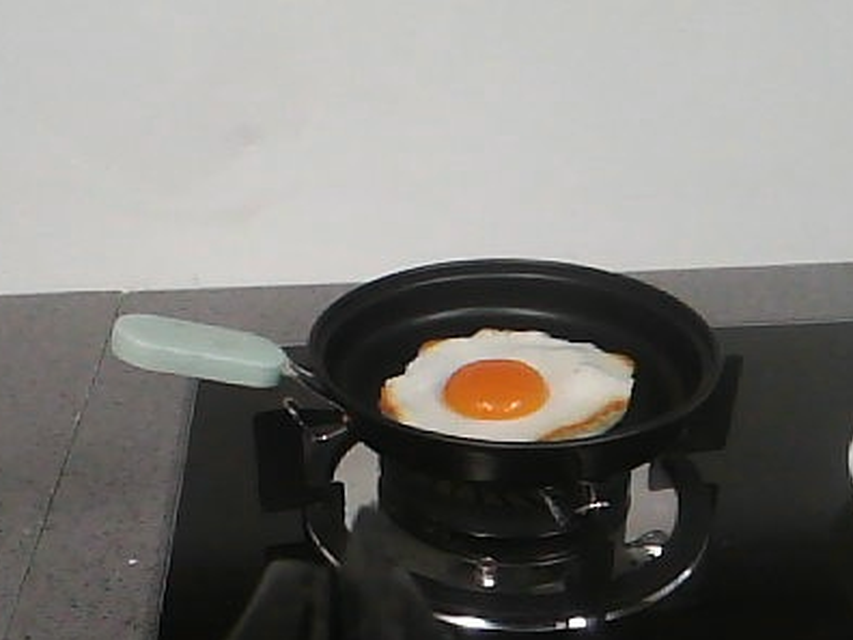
Would a gripper nudging the pan handle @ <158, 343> straight to the image's closest side edge push it right or left?
Answer:
left
If you stuck a marker halfway between the pan handle and the egg @ <502, 386>, which side of the marker would the egg @ <502, 386> be on, left or right?
Answer:
right
